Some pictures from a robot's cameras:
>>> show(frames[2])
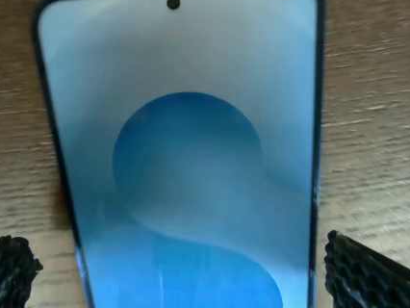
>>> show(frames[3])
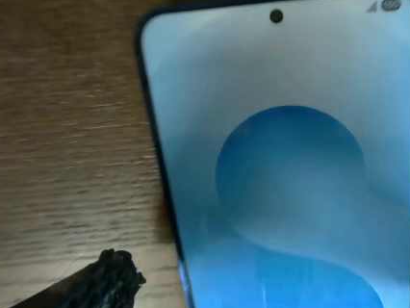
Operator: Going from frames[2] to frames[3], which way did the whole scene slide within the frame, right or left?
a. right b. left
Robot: a
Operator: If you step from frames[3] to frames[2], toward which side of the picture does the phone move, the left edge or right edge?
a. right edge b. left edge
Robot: b
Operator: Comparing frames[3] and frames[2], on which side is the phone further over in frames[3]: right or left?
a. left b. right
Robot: b
